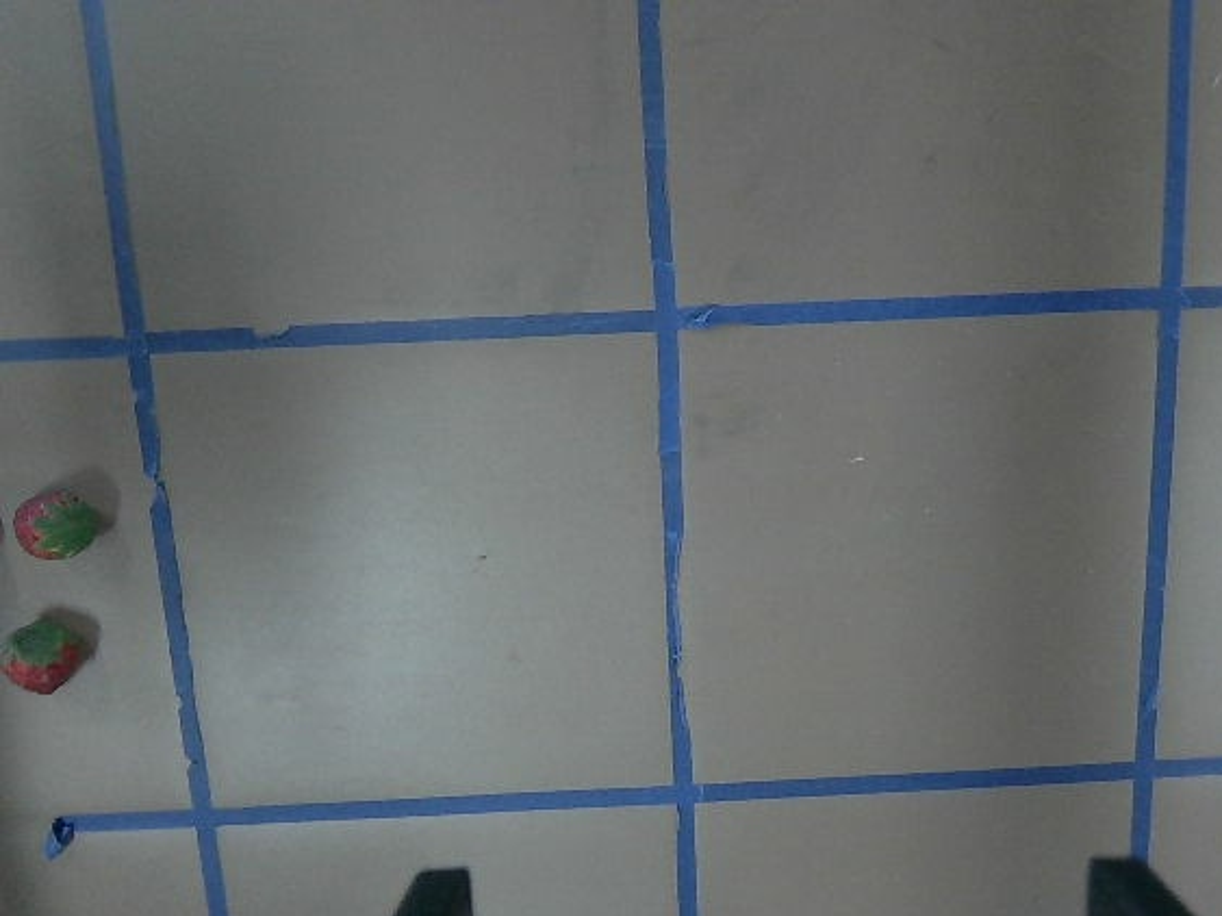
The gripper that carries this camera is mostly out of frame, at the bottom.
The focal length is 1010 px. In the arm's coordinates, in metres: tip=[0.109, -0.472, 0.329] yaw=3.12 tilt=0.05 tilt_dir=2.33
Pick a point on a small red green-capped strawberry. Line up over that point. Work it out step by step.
Small red green-capped strawberry: at (40, 656)
Where the gripper would land: (708, 550)
Gap right in the image ≈ -0.315 m
Gap up in the image ≈ -0.041 m
Image right, in the arm's axes = (cos(yaw), sin(yaw)) = (cos(3.12), sin(3.12)) = (-1.000, 0.022)
Image up, in the arm's axes = (-sin(yaw), cos(yaw)) = (-0.022, -1.000)
Move = gap right · image right + gap up · image up = -0.315 · (-1.000, 0.022) + (-0.041) · (-0.022, -1.000) = (0.316, 0.034) m
Goal = tip + move = (0.109, -0.472) + (0.316, 0.034) = (0.425, -0.438) m
Distance to move = √(0.316² + 0.034²) = 0.318 m
Already lined up (within 0.02 m)? 0.318 ≥ 0.02, so no
